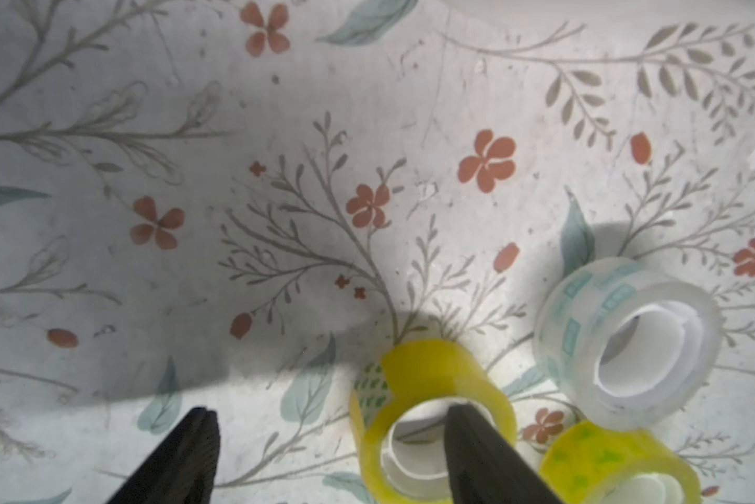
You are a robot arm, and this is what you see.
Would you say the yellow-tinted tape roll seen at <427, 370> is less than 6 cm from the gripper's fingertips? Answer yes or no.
yes
